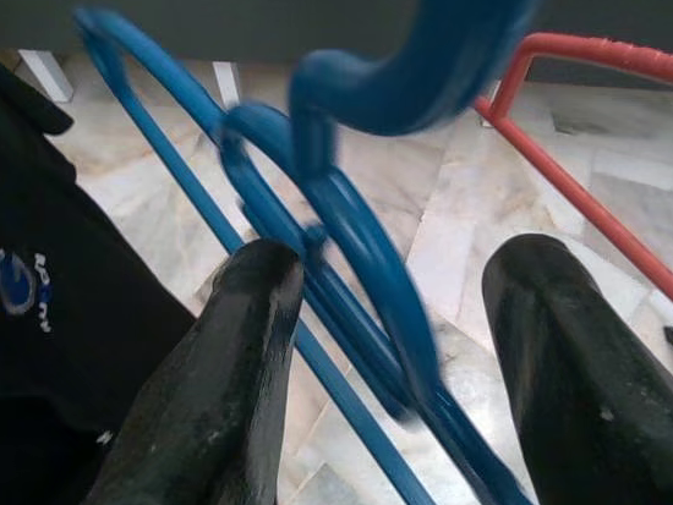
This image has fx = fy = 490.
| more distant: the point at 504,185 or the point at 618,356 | the point at 504,185 |
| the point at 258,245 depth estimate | 9.5 cm |
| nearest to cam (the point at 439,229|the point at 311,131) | the point at 311,131 |
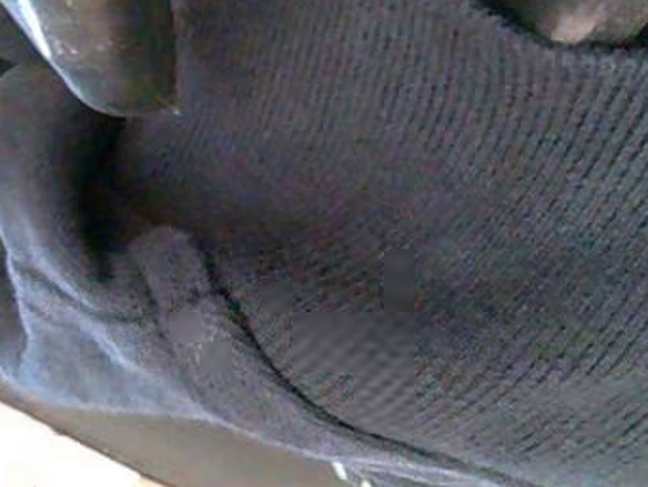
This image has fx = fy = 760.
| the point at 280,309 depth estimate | 10.0 cm |
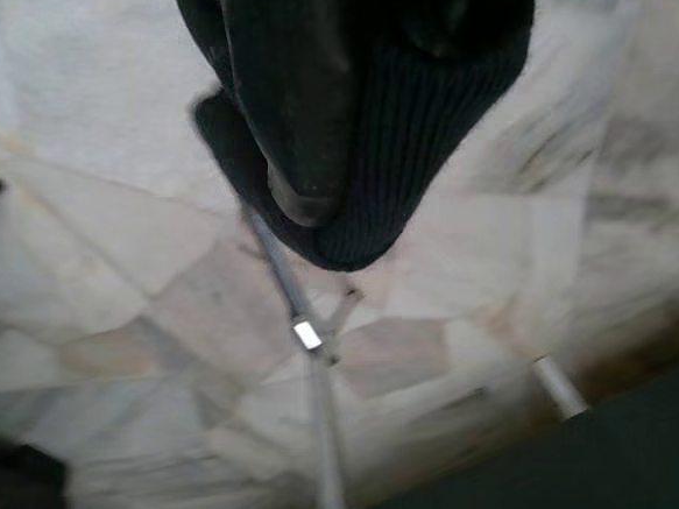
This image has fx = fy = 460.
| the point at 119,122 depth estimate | 65.1 cm |
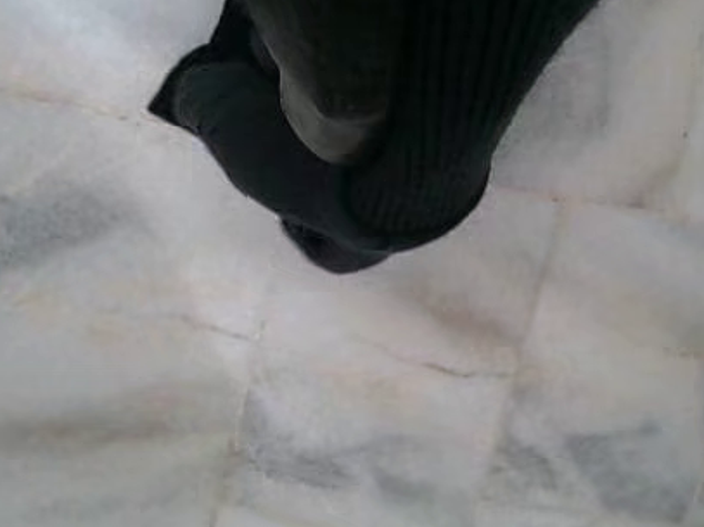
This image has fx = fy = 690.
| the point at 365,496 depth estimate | 72.1 cm |
